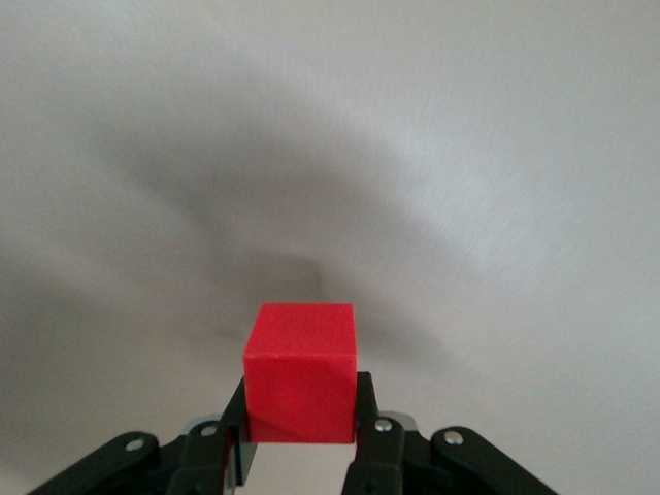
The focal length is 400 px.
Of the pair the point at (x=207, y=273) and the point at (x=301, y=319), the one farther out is the point at (x=207, y=273).
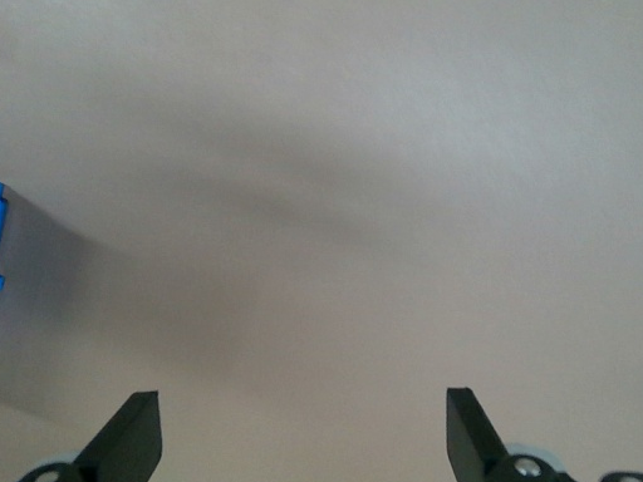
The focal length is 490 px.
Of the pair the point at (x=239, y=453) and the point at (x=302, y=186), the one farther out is the point at (x=239, y=453).
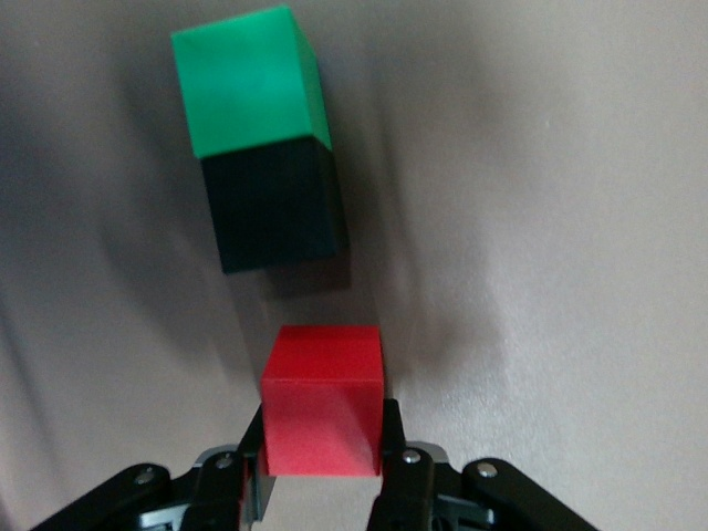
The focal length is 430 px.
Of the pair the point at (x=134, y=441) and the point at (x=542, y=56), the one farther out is the point at (x=134, y=441).
